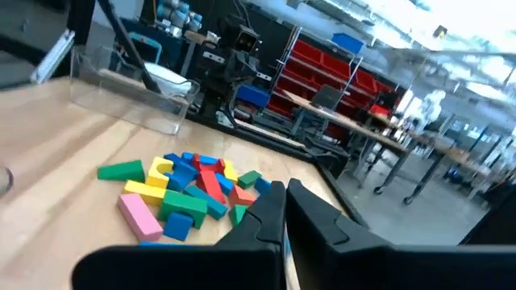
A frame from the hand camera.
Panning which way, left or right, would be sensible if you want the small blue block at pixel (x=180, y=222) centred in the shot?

left

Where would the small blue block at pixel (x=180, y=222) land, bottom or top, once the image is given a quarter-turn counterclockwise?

bottom

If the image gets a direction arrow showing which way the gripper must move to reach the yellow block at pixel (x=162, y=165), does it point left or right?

left

